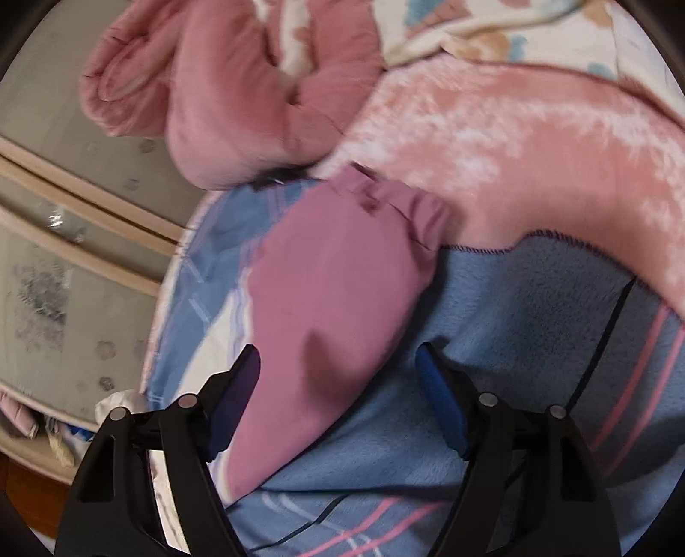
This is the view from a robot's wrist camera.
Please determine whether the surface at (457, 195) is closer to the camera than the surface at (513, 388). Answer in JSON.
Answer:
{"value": false}
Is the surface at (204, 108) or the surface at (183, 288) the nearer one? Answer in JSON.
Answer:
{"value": "surface at (204, 108)"}
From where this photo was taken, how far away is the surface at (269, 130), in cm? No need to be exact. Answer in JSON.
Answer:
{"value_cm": 26}
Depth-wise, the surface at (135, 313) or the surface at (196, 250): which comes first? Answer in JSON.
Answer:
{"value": "surface at (196, 250)"}
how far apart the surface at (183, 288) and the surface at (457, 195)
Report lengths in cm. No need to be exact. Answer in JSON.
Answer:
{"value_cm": 53}
